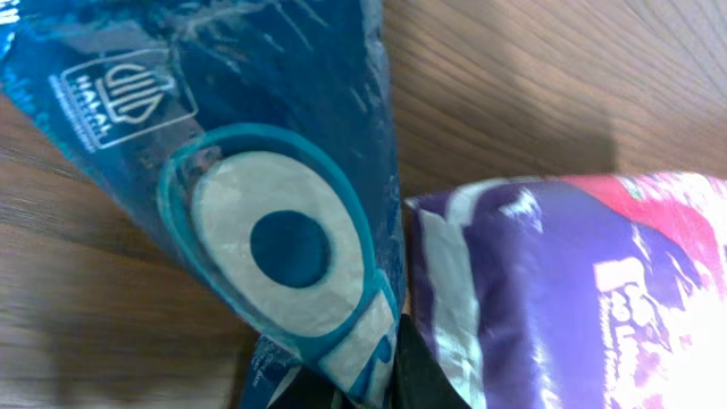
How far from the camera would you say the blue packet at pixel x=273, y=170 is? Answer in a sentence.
It's about 5.6 centimeters away.
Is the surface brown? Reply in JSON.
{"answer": "yes"}
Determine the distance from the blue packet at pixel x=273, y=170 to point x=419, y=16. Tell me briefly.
Close to 10.1 centimeters.
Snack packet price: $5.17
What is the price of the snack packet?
It's $5.17.
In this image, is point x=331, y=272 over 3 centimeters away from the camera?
Yep.
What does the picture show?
A close-up of two shiny plastic packets, one blue with a pale ring design and one purple, pink and white, on a brown wood-grain surface.
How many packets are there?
There are two packets.
